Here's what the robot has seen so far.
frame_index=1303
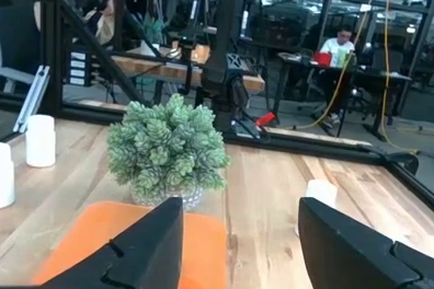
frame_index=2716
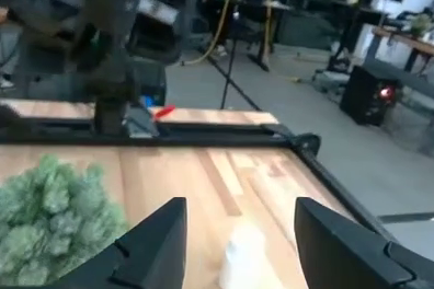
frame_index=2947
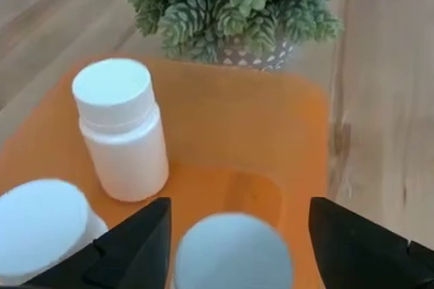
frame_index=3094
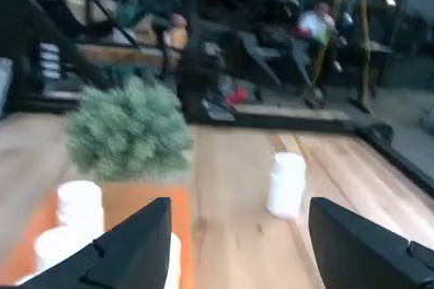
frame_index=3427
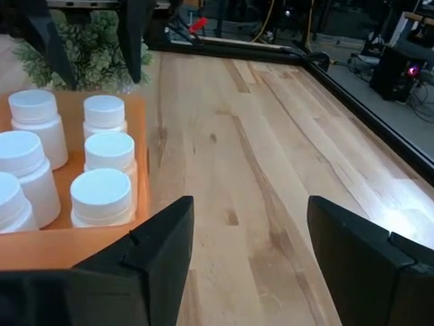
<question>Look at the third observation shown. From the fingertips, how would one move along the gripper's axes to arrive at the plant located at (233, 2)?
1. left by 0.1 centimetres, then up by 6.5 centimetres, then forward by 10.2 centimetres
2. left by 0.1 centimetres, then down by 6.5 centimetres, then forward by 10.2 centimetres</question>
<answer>1</answer>
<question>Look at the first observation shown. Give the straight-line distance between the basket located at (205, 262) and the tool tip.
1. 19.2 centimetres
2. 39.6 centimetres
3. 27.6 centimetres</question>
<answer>3</answer>
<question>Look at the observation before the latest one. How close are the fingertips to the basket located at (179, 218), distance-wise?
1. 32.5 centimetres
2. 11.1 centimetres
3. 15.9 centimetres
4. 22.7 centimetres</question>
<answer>4</answer>
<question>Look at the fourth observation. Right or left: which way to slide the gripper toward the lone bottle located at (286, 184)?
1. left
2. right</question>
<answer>2</answer>
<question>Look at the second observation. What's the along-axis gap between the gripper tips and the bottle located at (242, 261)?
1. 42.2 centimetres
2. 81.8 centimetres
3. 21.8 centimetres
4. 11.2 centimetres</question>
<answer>3</answer>
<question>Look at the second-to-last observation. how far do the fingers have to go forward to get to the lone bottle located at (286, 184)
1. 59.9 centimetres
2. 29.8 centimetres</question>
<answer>2</answer>
